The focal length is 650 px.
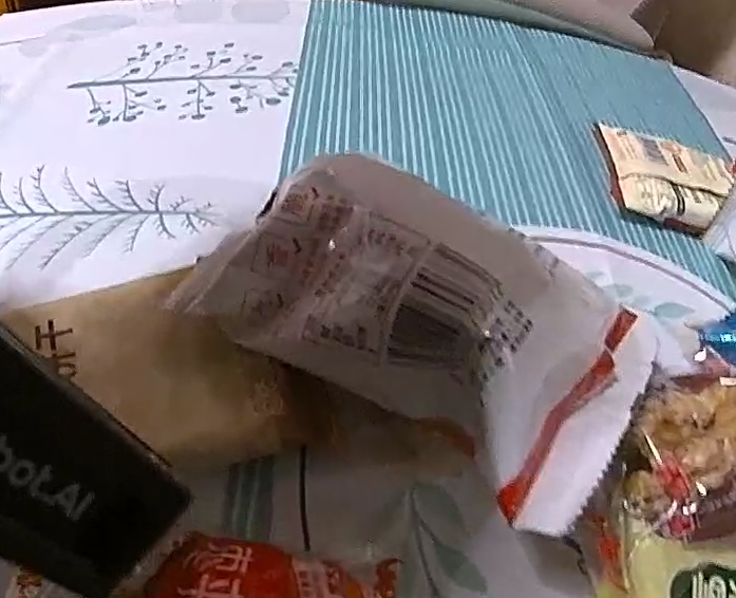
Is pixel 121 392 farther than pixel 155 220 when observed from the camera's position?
No

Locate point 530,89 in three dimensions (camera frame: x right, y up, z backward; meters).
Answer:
(0.086, 0.109, -0.314)

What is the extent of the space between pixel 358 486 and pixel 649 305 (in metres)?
0.130

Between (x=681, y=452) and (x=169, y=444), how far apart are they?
0.124 metres

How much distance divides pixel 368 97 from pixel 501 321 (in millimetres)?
183

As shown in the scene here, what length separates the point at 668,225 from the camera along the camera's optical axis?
0.250 m

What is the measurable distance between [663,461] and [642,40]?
0.359m

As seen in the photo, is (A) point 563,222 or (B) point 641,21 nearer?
(A) point 563,222

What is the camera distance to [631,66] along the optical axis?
0.369m

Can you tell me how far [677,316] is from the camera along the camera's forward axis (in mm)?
216

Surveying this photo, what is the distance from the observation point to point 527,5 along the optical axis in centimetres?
37.1

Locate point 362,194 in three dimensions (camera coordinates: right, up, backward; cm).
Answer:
(-0.1, 2.4, -14.9)

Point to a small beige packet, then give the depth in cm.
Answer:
(661, 176), 25.2 cm

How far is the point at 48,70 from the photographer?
0.958 feet

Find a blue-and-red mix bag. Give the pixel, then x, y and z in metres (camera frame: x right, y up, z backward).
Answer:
(724, 441), at (0.091, -0.029, -0.142)

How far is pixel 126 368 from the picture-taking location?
153 millimetres

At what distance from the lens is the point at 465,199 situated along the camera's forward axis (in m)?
0.239

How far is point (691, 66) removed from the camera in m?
0.553

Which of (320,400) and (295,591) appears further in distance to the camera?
(320,400)
